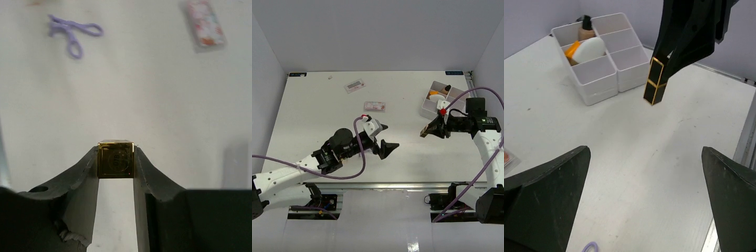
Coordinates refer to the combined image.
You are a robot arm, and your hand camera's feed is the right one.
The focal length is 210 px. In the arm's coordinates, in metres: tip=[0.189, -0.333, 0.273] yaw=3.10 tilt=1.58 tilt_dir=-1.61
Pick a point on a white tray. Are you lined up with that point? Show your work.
White tray: at (600, 84)
Going straight down, the gripper lands at: (639, 235)
Gap right in the picture ~ -0.107 m
Gap up in the picture ~ 0.309 m
Picture right, in the arm's axes = (cos(yaw), sin(yaw)) = (cos(3.10), sin(3.10)) = (-0.999, 0.042)
Picture up, in the arm's axes = (-sin(yaw), cos(yaw)) = (-0.042, -0.999)
Move = gap right * picture right + gap up * picture up = -0.107 * (-0.999, 0.042) + 0.309 * (-0.042, -0.999) = (0.094, -0.313) m
Goal = tip + move = (0.189, -0.333) + (0.094, -0.313) = (0.283, -0.646) m
Length of the move = sqrt(0.094**2 + (-0.313)**2) = 0.327 m
Lined up (within 0.02 m)? 0.327 >= 0.02, so no
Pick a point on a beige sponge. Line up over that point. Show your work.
Beige sponge: at (589, 48)
Going straight down, the gripper lands at: (639, 235)
Gap right in the picture ~ -0.135 m
Gap up in the picture ~ 0.362 m
Picture right, in the arm's axes = (cos(yaw), sin(yaw)) = (cos(3.10), sin(3.10)) = (-0.999, 0.042)
Picture up, in the arm's axes = (-sin(yaw), cos(yaw)) = (-0.042, -0.999)
Move = gap right * picture right + gap up * picture up = -0.135 * (-0.999, 0.042) + 0.362 * (-0.042, -0.999) = (0.120, -0.367) m
Goal = tip + move = (0.189, -0.333) + (0.120, -0.367) = (0.309, -0.700) m
Length of the move = sqrt(0.120**2 + (-0.367)**2) = 0.386 m
Lined up to begin with (within 0.02 m)? 0.386 >= 0.02, so no
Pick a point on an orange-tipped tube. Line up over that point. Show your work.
Orange-tipped tube: at (571, 51)
Going straight down, the gripper lands at: (639, 235)
Gap right in the picture ~ -0.179 m
Gap up in the picture ~ 0.365 m
Picture right, in the arm's axes = (cos(yaw), sin(yaw)) = (cos(3.10), sin(3.10)) = (-0.999, 0.042)
Picture up, in the arm's axes = (-sin(yaw), cos(yaw)) = (-0.042, -0.999)
Move = gap right * picture right + gap up * picture up = -0.179 * (-0.999, 0.042) + 0.365 * (-0.042, -0.999) = (0.163, -0.372) m
Goal = tip + move = (0.189, -0.333) + (0.163, -0.372) = (0.352, -0.705) m
Length of the move = sqrt(0.163**2 + (-0.372)**2) = 0.406 m
Lined up to begin with (within 0.02 m)? 0.406 >= 0.02, so no
